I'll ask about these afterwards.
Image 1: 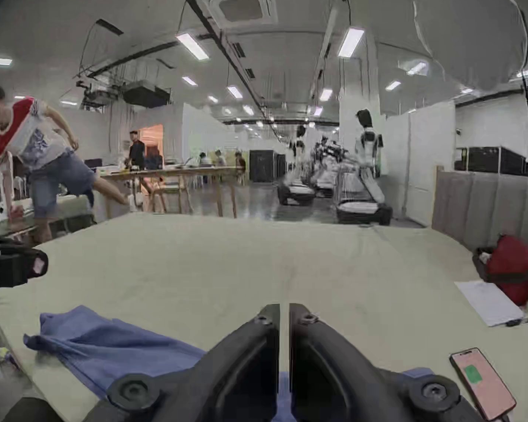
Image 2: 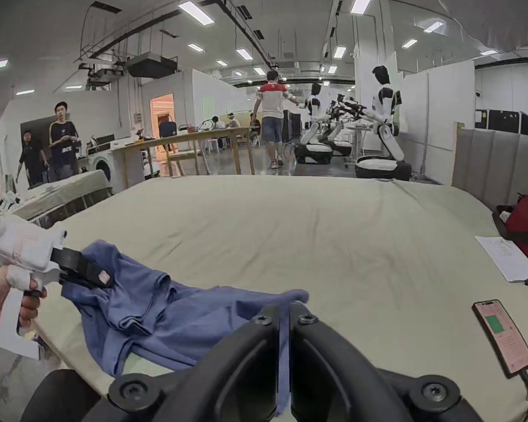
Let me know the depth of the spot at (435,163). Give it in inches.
Roughly 91.3 inches from the viewpoint.
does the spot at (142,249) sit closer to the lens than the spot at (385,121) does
yes
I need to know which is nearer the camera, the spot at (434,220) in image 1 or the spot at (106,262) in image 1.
It's the spot at (106,262) in image 1.
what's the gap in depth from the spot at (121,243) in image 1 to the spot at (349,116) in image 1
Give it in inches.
176.3 inches farther.
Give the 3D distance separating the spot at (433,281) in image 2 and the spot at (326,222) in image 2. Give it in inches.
Close to 13.0 inches.
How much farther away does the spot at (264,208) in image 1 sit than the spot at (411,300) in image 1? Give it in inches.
I'd say 141.4 inches.
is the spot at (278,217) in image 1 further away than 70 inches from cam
yes
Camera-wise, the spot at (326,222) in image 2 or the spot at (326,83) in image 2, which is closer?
The spot at (326,222) in image 2, by the look of it.
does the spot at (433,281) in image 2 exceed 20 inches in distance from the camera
no
